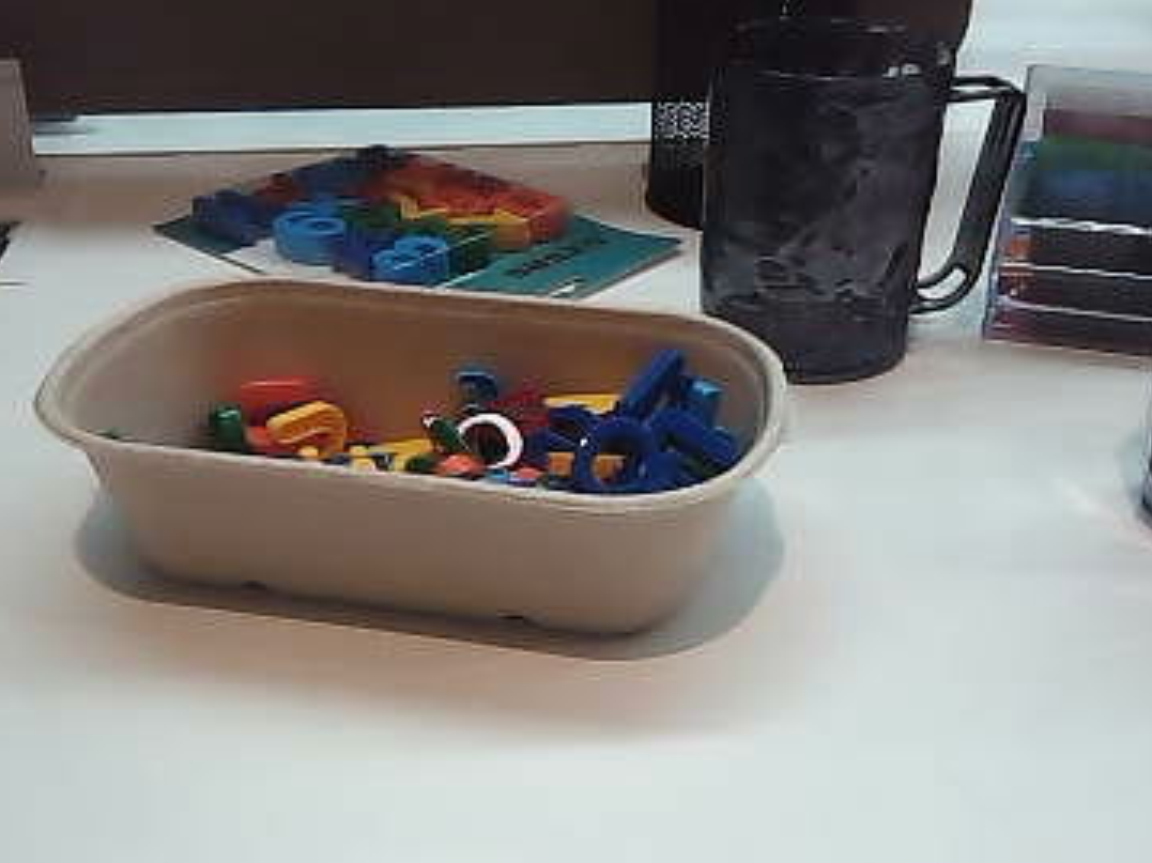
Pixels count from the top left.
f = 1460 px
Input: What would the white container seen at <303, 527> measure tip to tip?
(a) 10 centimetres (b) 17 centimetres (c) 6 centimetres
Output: b
